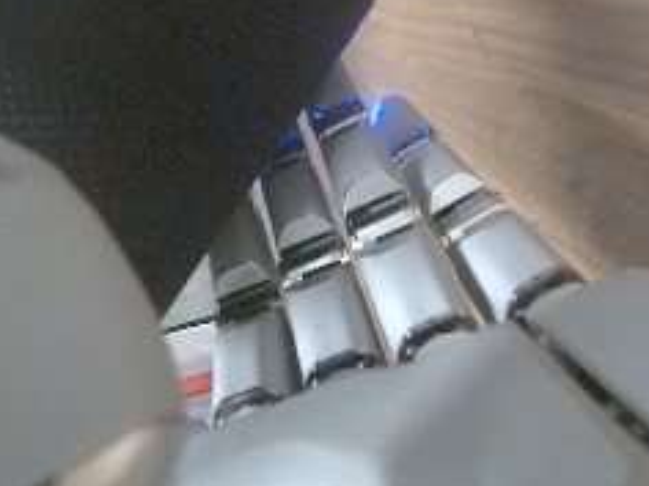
[request] What's nearer the camera in this picture, pixel (499,421) or pixel (358,190)?
Options: pixel (499,421) | pixel (358,190)
[reply] pixel (499,421)
[request] how far is pixel (358,190) from pixel (455,391) in real life
Options: 5.1 centimetres | 3.5 centimetres
[reply] 5.1 centimetres
[request] What's the camera's distance to pixel (356,193)?
Options: 23.8 centimetres | 11.1 centimetres | 2.4 centimetres | 5.2 centimetres
[reply] 11.1 centimetres
[request] What is the distance between pixel (457,418) and pixel (39,67), measured point to point?
Options: 7.3 centimetres | 1.8 centimetres | 3.6 centimetres | 14.7 centimetres
[reply] 7.3 centimetres
[request] Length of the straight line joining pixel (499,421) and pixel (521,81)?
Options: 10.9 centimetres | 5.4 centimetres | 22.0 centimetres | 44.4 centimetres
[reply] 22.0 centimetres
[request] Give the depth of pixel (39,67) relative to the camera.
Options: 17.7 centimetres | 4.5 centimetres | 8.9 centimetres
[reply] 8.9 centimetres
[request] From the camera's viewpoint, is pixel (521,81) closer in than pixel (457,418)?
Options: No | Yes
[reply] No
[request] depth from camera for pixel (455,391)
Options: 17.5 centimetres | 6.6 centimetres | 10.8 centimetres | 28.5 centimetres
[reply] 6.6 centimetres
